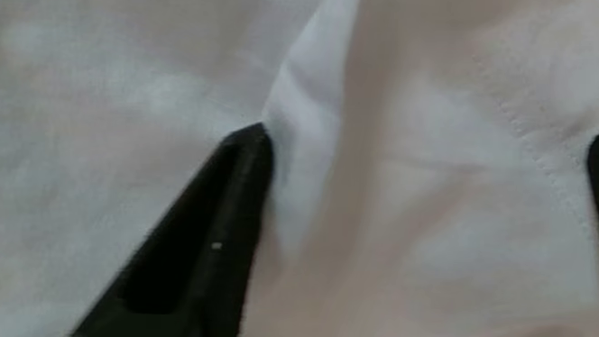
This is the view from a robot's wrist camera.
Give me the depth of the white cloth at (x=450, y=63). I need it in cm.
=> 11.2 cm from the camera.
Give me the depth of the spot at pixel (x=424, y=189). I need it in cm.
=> 11.7 cm from the camera.
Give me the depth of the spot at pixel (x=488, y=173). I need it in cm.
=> 11.6 cm from the camera.
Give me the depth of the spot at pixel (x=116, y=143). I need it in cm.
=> 12.4 cm from the camera.
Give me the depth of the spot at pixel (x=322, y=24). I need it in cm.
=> 11.6 cm from the camera.
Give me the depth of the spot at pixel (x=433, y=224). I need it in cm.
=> 12.3 cm from the camera.
